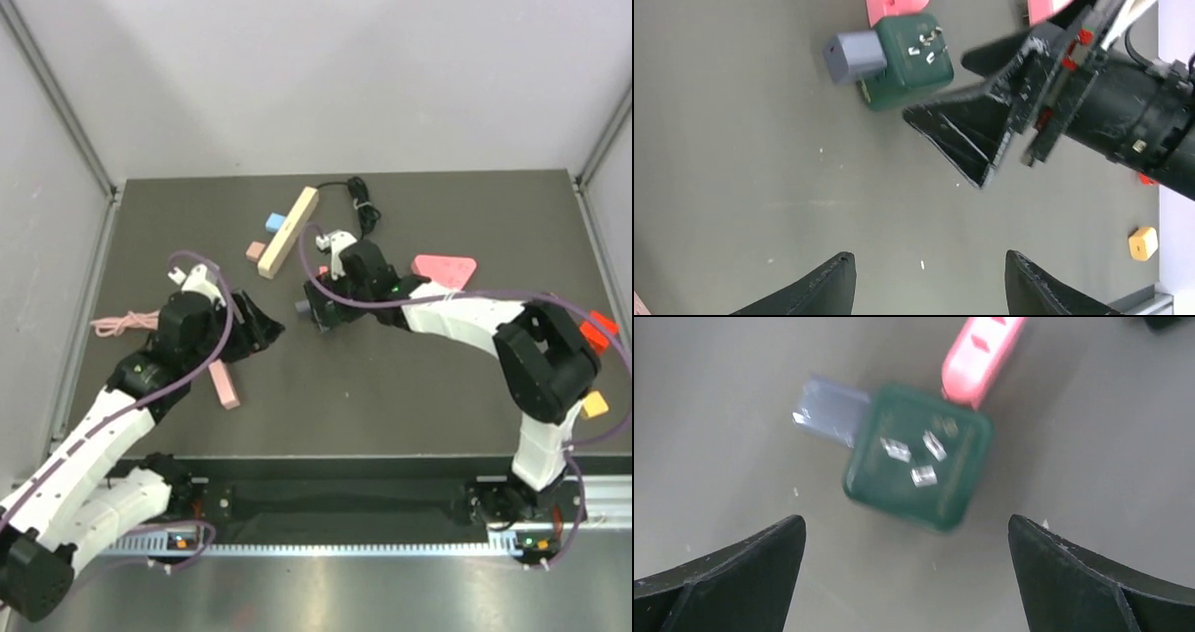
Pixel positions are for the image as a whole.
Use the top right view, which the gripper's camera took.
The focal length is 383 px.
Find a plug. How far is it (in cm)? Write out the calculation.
Position in the image: (851, 56)
Edge pixels: (827, 64), (880, 46)
Span in pixels = √((880 - 827)² + (64 - 46)²) = 56 px
True span ≈ 4.1 cm
Depth = focal length × true span / span in pixels = 383 × 4.1 / 56 = 28.0 cm
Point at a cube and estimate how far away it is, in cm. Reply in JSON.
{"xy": [907, 61], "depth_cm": 27.7}
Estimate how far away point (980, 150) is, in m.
0.239
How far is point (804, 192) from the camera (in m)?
0.295
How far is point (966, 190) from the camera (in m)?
0.401
